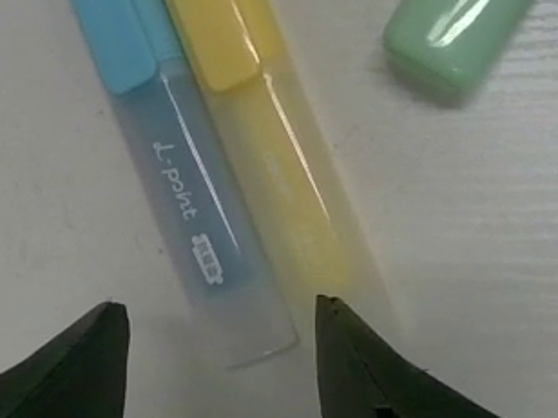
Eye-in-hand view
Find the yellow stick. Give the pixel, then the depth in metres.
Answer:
(261, 127), 0.169 m
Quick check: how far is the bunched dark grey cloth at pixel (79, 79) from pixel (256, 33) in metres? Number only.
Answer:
bunched dark grey cloth not found
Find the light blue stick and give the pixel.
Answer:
(171, 163)
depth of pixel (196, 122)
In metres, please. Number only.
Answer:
0.175
